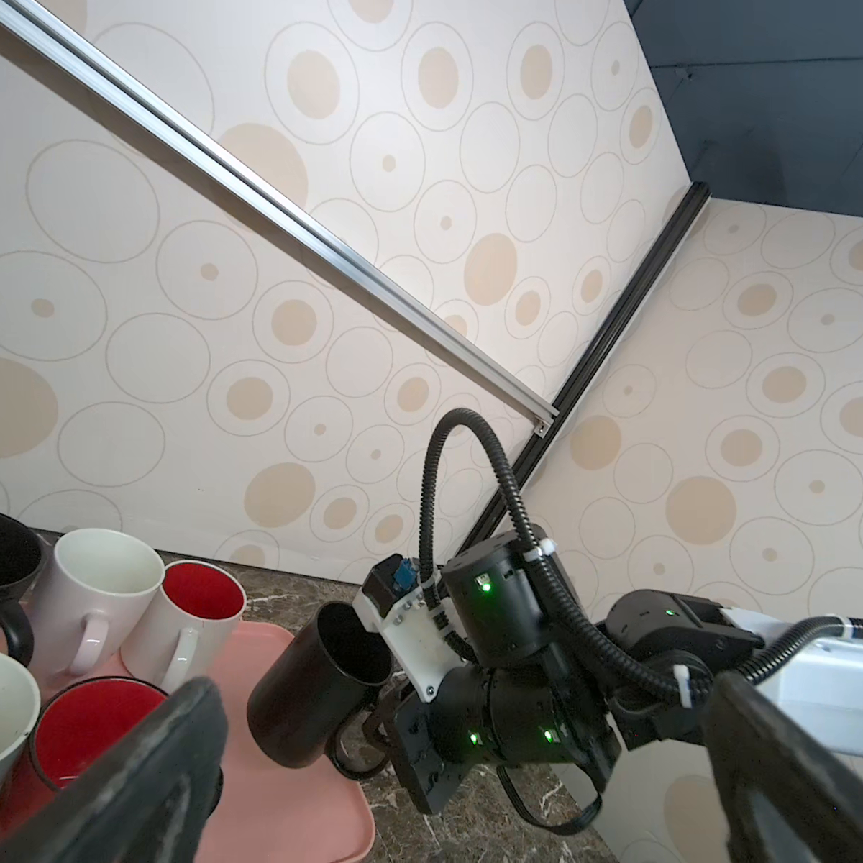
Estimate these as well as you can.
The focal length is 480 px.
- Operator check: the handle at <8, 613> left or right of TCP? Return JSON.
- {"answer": "left"}
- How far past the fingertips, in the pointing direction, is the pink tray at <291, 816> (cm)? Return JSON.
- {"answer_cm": 16.9}
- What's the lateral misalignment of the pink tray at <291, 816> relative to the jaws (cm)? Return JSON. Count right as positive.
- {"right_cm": -14.6}
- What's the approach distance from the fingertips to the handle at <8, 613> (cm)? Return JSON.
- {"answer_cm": 17.2}
